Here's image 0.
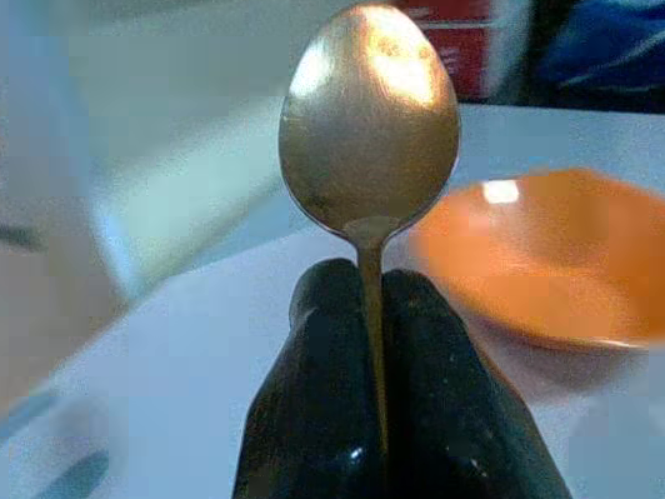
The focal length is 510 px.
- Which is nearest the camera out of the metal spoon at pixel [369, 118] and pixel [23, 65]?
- The metal spoon at pixel [369, 118].
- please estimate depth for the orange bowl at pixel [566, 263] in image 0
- 31.5 cm.
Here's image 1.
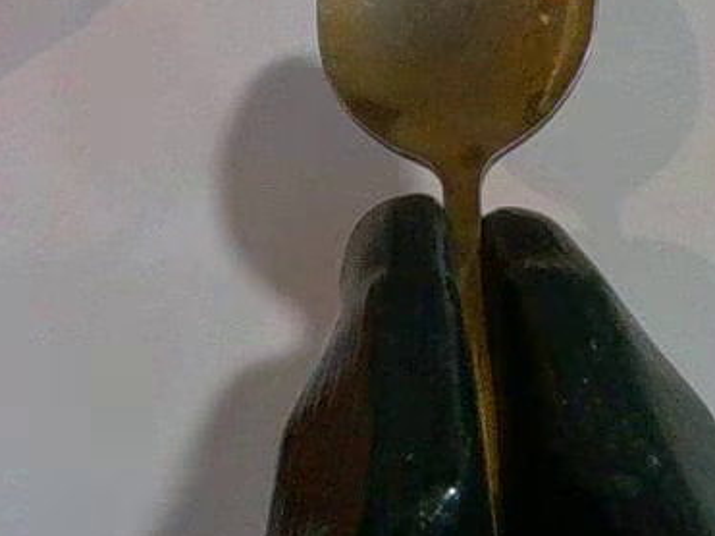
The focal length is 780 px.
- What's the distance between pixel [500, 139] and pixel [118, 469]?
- 8.6 cm.
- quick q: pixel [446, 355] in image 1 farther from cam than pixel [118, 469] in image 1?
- No.
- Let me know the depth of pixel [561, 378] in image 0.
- 25.0 cm.
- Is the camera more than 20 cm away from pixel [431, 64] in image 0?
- No.
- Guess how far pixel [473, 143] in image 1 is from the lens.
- 10.8 cm.
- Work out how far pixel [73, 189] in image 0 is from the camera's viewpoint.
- 33.6 cm.
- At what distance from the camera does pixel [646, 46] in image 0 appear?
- 62.2 cm.
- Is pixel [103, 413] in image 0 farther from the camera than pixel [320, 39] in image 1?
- Yes.
